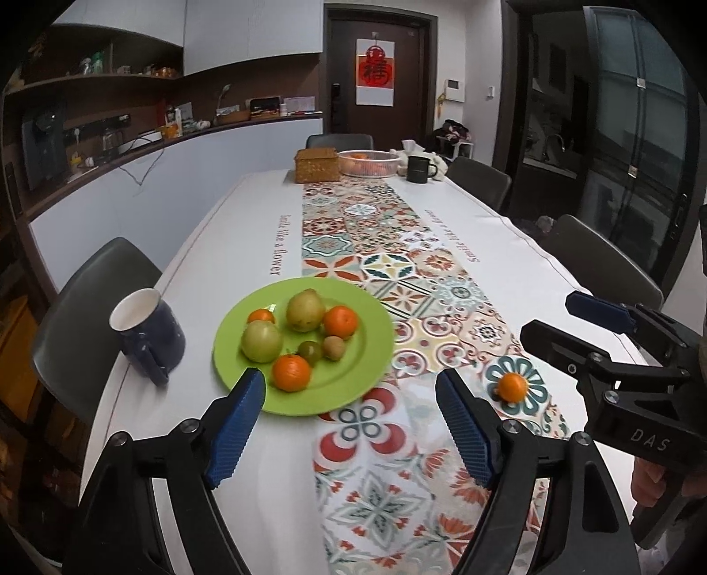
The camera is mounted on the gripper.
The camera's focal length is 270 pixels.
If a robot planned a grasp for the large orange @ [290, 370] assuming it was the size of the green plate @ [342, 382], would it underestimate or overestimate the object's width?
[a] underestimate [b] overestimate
b
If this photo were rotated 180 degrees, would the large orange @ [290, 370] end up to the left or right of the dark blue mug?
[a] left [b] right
a
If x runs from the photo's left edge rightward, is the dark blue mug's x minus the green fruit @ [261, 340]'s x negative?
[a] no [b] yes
b
